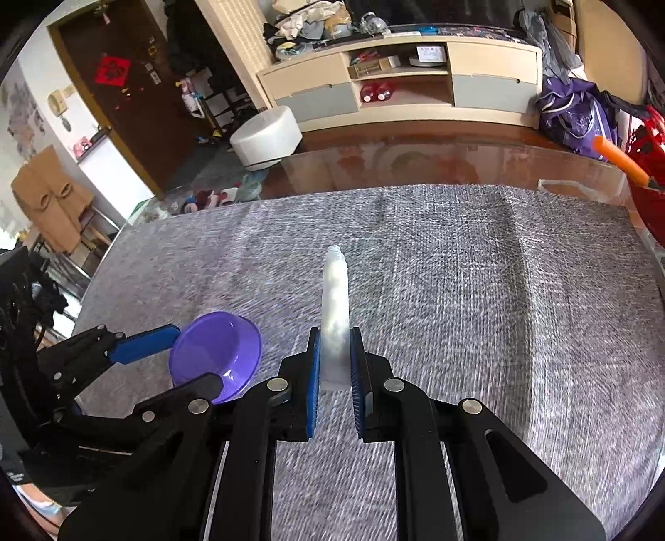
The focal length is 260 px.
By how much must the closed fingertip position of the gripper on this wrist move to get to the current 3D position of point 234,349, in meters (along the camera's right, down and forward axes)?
(-0.060, 0.009, 0.013)

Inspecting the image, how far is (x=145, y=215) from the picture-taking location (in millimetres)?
508

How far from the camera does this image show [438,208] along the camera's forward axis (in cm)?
23.3

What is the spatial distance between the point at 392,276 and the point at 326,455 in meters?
0.15

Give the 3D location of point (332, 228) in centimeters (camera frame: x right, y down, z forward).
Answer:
(0.1, -4.7, 26.0)

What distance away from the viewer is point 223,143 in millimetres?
1719

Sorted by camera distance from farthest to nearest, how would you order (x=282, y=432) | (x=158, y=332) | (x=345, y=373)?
(x=158, y=332) > (x=345, y=373) > (x=282, y=432)

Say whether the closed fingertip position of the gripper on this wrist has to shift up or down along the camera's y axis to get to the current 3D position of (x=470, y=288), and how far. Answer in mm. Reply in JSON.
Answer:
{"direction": "up", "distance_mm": 25}

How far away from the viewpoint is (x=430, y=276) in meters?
0.20

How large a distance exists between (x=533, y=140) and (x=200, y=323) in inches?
55.81

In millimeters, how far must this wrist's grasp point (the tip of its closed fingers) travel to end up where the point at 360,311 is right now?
73

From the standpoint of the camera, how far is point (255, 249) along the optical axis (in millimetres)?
277

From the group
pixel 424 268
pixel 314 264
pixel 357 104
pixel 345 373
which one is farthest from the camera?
pixel 357 104

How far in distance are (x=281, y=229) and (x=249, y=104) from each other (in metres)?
1.84

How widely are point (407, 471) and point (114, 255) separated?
0.69m

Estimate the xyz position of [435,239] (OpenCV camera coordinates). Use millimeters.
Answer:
(92, -31, 213)

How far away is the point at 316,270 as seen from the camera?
0.23 metres

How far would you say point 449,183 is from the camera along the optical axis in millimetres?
260

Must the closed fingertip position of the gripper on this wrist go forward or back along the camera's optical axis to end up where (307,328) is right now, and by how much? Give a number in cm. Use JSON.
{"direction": "forward", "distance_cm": 7.6}

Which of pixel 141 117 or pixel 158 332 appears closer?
pixel 158 332

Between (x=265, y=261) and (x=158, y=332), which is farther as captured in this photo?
(x=265, y=261)

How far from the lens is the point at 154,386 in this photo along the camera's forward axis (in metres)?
0.21

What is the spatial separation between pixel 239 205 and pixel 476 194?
0.31m

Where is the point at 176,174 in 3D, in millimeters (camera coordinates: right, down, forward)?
(-1300, -832, 1735)

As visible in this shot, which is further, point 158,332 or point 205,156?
point 205,156

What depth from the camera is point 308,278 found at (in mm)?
233

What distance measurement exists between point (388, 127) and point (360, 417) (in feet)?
4.51
